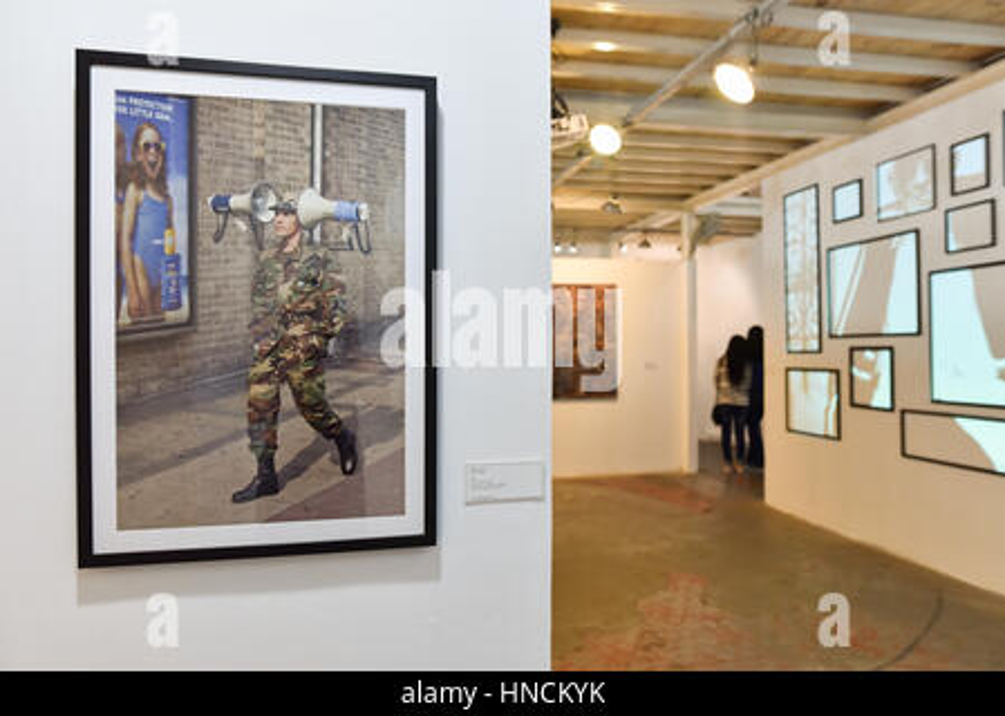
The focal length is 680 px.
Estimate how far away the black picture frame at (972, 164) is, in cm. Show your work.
Edges: (969, 137), (970, 192)
True size ≈ 31.6 cm
Size in the image = √((970 - 969)² + (192 - 137)²) = 55 px
Distance from the camera = focal length × true size / size in the image = 680 × 31.6 / 55 = 390.7 cm
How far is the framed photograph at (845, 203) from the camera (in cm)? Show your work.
Edges: (847, 181), (846, 221)
True size ≈ 28.9 cm
Size in the image = √((847 - 846)² + (221 - 181)²) = 40 px
Distance from the camera = focal length × true size / size in the image = 680 × 28.9 / 40 = 491.3 cm
